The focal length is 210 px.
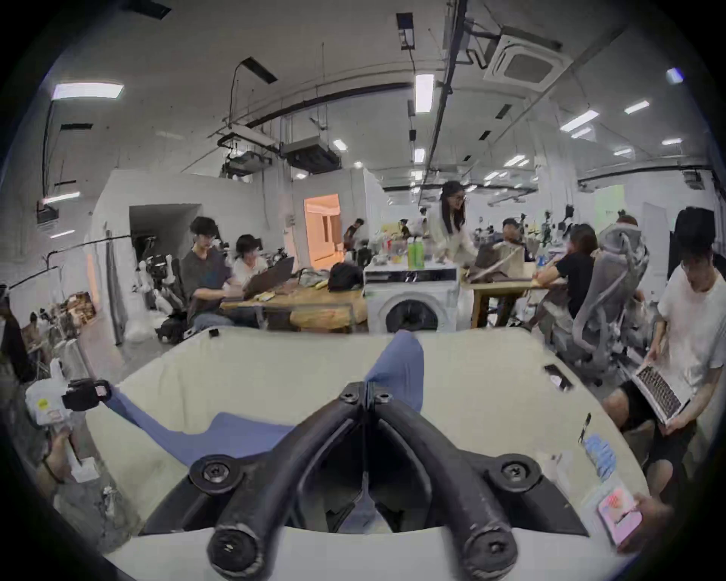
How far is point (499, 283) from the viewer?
3.787 ft

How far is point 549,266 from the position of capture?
1014mm

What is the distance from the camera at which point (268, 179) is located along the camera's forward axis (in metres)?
5.49

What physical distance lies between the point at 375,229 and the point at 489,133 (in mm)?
5930

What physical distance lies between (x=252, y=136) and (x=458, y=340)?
4.85 m

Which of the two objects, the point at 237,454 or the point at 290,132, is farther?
the point at 290,132

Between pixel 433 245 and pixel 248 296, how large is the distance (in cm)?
125.0

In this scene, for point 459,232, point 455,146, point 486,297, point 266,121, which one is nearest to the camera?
point 486,297

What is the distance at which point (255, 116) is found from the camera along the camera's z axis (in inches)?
137.87

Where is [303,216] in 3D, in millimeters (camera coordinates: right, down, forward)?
(-1860, -2318, 6271)

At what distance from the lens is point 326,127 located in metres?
5.93

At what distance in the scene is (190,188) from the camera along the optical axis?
347.5 cm

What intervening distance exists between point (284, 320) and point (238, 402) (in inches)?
52.72

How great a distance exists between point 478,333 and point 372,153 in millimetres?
8326

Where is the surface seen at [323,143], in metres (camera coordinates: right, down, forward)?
(-0.990, -3.690, 4.543)

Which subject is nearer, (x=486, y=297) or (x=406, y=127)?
(x=486, y=297)

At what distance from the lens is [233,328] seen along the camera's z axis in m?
1.28

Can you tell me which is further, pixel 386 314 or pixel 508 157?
pixel 508 157

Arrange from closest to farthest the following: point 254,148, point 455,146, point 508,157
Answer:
1. point 254,148
2. point 508,157
3. point 455,146

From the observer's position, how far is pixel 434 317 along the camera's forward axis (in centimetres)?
136.1

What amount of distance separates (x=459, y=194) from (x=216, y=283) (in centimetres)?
219.9

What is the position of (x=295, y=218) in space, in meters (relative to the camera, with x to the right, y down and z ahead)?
(-2.102, -2.242, 6.264)

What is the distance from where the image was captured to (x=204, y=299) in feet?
4.54
